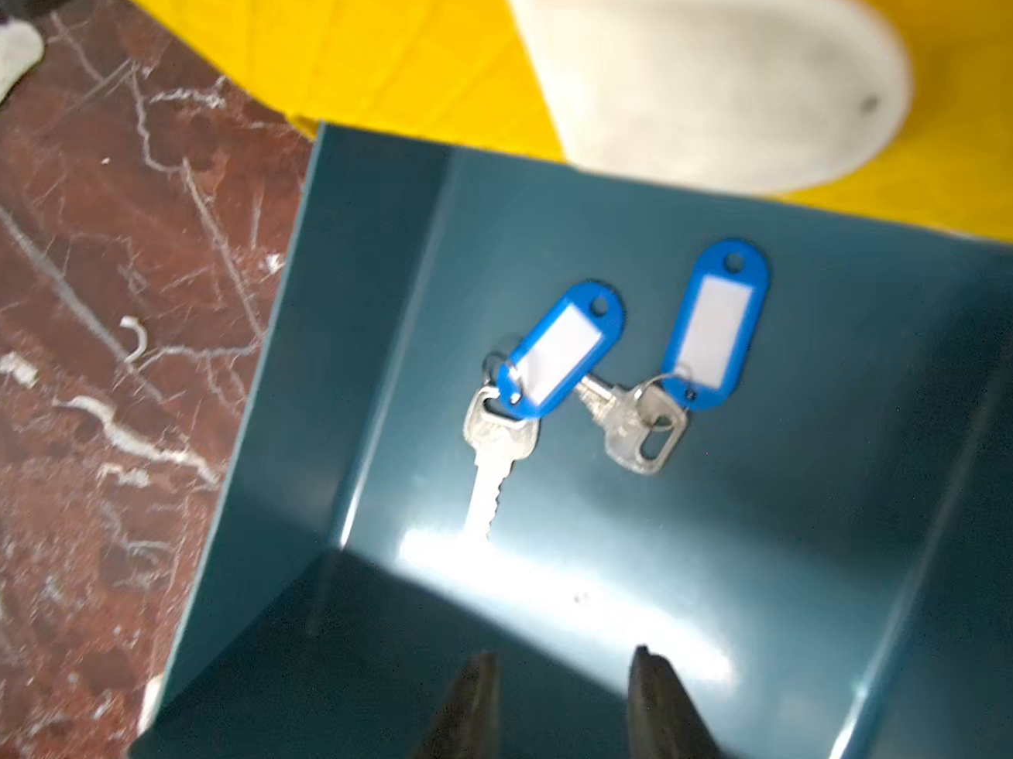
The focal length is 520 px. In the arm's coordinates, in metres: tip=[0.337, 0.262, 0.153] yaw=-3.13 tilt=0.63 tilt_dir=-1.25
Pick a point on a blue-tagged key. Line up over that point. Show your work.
Blue-tagged key: at (730, 273)
Where the gripper would land: (615, 578)
Gap right in the picture ≈ 0.037 m
Gap up in the picture ≈ 0.090 m
Picture right, in the arm's axes = (cos(yaw), sin(yaw)) = (cos(-3.13), sin(-3.13)) = (-1.000, -0.012)
Picture up, in the arm's axes = (-sin(yaw), cos(yaw)) = (0.012, -1.000)
Move = gap right × picture right + gap up × picture up = 0.037 × (-1.000, -0.012) + 0.090 × (0.012, -1.000) = (-0.036, -0.090) m
Target = tip + move = (0.337, 0.262) + (-0.036, -0.090) = (0.301, 0.172) m
Length of the move = √((-0.036)² + (-0.090)²) = 0.097 m
Lined up before moving (within 0.02 m)? 0.097 ≥ 0.02, so no
